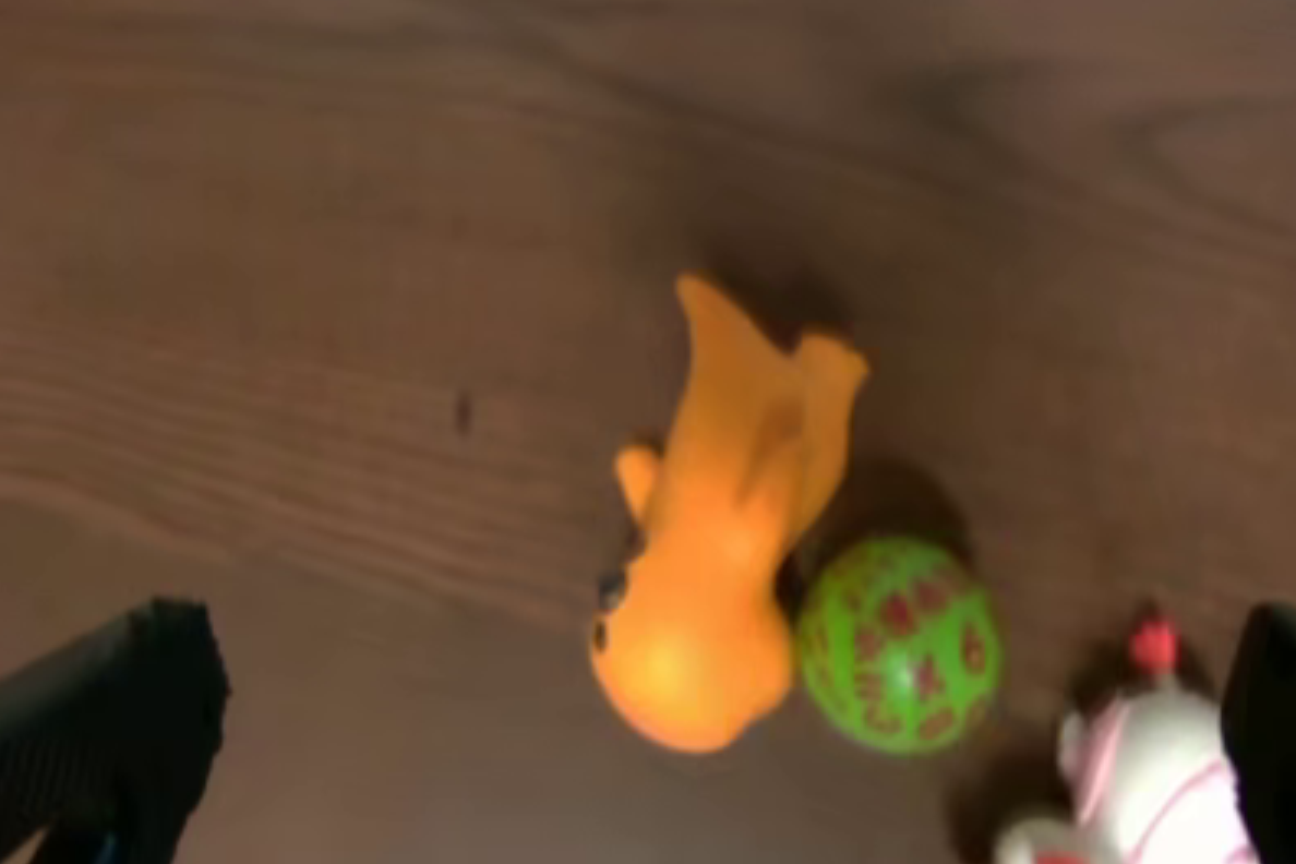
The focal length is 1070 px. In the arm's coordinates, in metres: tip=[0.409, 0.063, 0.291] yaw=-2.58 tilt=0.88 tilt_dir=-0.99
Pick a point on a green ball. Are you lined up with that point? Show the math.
Green ball: pixel (898, 623)
Going straight down, the gripper lands at: (714, 729)
Offset right in the image ≈ 0.057 m
Offset up in the image ≈ 0.030 m
Image right, in the arm's axes = (cos(yaw), sin(yaw)) = (cos(-2.58), sin(-2.58)) = (-0.846, -0.533)
Image up, in the arm's axes = (-sin(yaw), cos(yaw)) = (0.533, -0.846)
Move = offset right × image right + offset up × image up = 0.057 × (-0.846, -0.533) + 0.030 × (0.533, -0.846) = (-0.032, -0.056) m
New position = tip + move = (0.409, 0.063) + (-0.032, -0.056) = (0.377, 0.007) m
Distance to move = √((-0.032)² + (-0.056)²) = 0.064 m
Lined up (within 0.02 m)? 0.064 ≥ 0.02, so no
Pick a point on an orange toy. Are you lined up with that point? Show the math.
Orange toy: pixel (692, 636)
Going straight down, the gripper lands at: (714, 729)
Offset right in the image ≈ -0.007 m
Offset up in the image ≈ 0.027 m
Image right, in the arm's axes = (cos(yaw), sin(yaw)) = (cos(-2.58), sin(-2.58)) = (-0.846, -0.533)
Image up, in the arm's axes = (-sin(yaw), cos(yaw)) = (0.533, -0.846)
Move = offset right × image right + offset up × image up = -0.007 × (-0.846, -0.533) + 0.027 × (0.533, -0.846) = (0.020, -0.019) m
New position = tip + move = (0.409, 0.063) + (0.020, -0.019) = (0.429, 0.044) m
Distance to move = √(0.020² + (-0.019)²) = 0.028 m
Lined up (within 0.02 m)? 0.028 ≥ 0.02, so no
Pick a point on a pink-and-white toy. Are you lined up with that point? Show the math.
Pink-and-white toy: pixel (1143, 757)
Going straight down, the gripper lands at: (714, 729)
Offset right in the image ≈ 0.133 m
Offset up in the image ≈ -0.007 m
Image right, in the arm's axes = (cos(yaw), sin(yaw)) = (cos(-2.58), sin(-2.58)) = (-0.846, -0.533)
Image up, in the arm's axes = (-sin(yaw), cos(yaw)) = (0.533, -0.846)
Move = offset right × image right + offset up × image up = 0.133 × (-0.846, -0.533) + (-0.007) × (0.533, -0.846) = (-0.116, -0.065) m
New position = tip + move = (0.409, 0.063) + (-0.116, -0.065) = (0.293, -0.002) m
Distance to move = √((-0.116)² + (-0.065)²) = 0.133 m
Lined up (within 0.02 m)? 0.133 ≥ 0.02, so no
